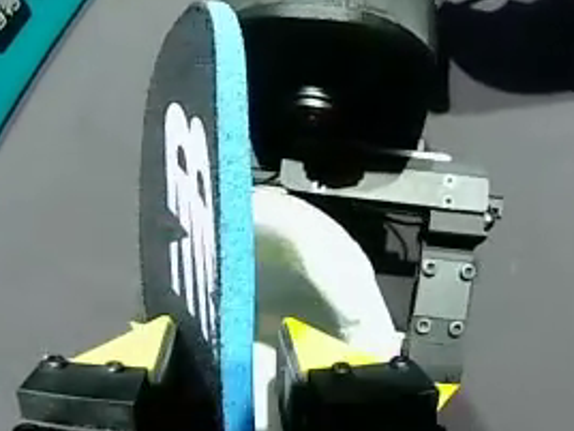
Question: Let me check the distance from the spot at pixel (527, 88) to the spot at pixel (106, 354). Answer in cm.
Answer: 28.9

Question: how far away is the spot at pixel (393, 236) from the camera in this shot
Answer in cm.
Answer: 22.9

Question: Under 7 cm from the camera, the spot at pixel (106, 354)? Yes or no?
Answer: no

